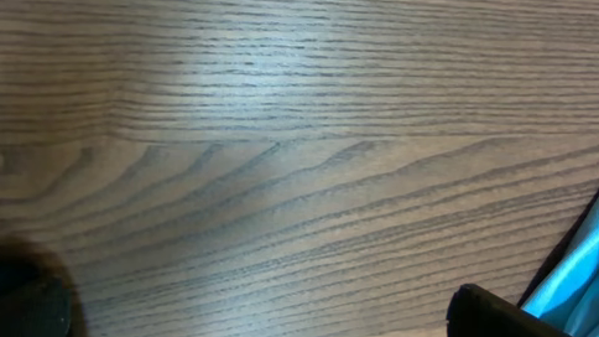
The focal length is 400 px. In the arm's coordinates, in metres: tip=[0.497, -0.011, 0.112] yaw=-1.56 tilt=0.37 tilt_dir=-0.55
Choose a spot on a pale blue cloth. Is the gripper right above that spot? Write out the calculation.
Pale blue cloth: at (594, 299)
Spot straight below the gripper: (213, 189)
Gap right in the image ≈ 0.252 m
Gap up in the image ≈ -0.083 m
Image right, in the arm's axes = (cos(yaw), sin(yaw)) = (cos(-1.56), sin(-1.56)) = (0.011, -1.000)
Image up, in the arm's axes = (-sin(yaw), cos(yaw)) = (1.000, 0.011)
Move = gap right × image right + gap up × image up = 0.252 × (0.011, -1.000) + (-0.083) × (1.000, 0.011) = (-0.080, -0.253) m
Goal = tip + move = (0.497, -0.011) + (-0.080, -0.253) = (0.417, -0.264) m
Length of the move = √((-0.080)² + (-0.253)²) = 0.265 m
Lined up (within 0.02 m)? 0.265 ≥ 0.02, so no
